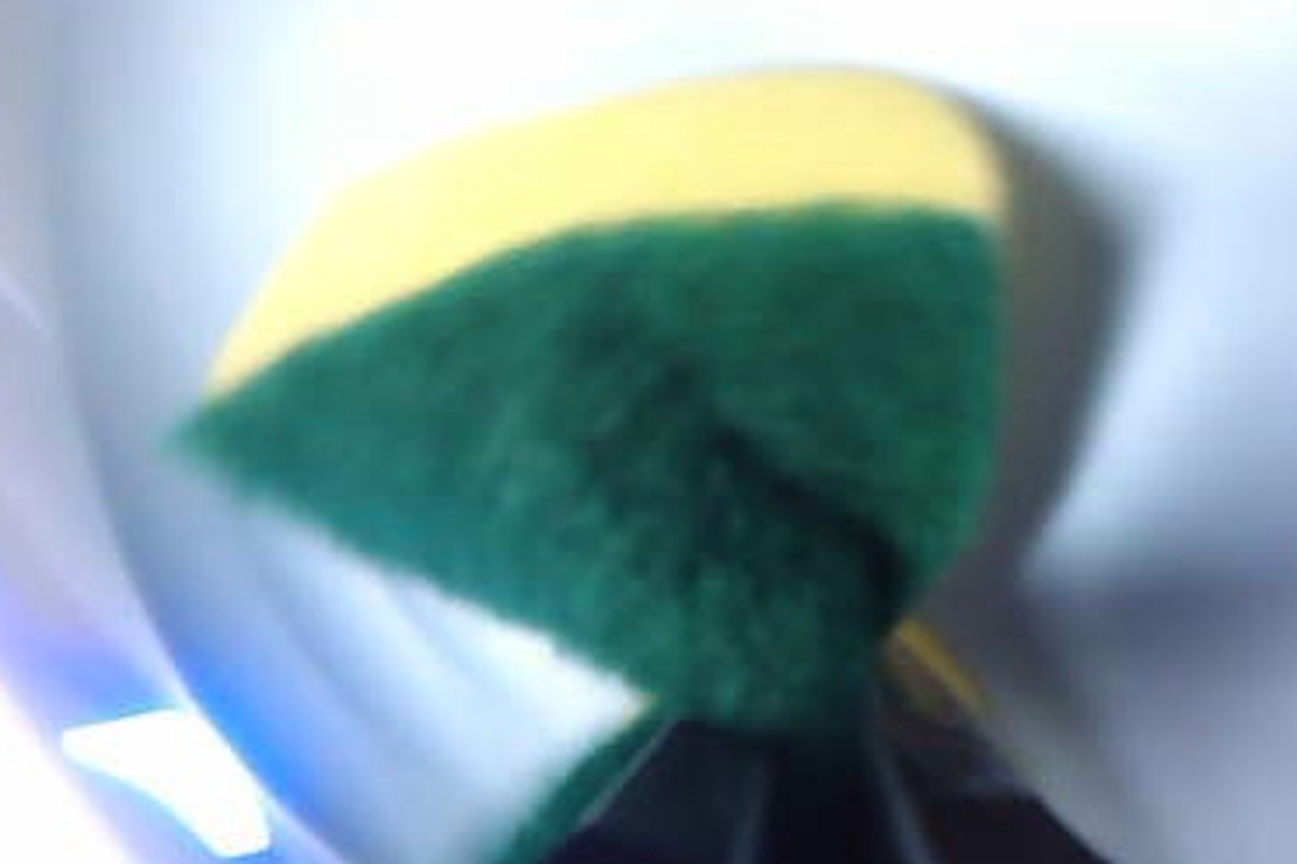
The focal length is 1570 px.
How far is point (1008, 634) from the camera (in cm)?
17.7
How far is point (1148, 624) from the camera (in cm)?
17.0
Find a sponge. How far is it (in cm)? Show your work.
Pixel: (638, 369)
Endpoints: (505, 612), (791, 71)
Span in the image = sqrt((791 - 505)**2 + (612 - 71)**2) = 612 px
Real span ~ 6.3 cm
Distance from the camera = focal length * real span / span in the image = 1570 * 6.3 / 612 = 16.2 cm
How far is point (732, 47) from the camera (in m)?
0.167
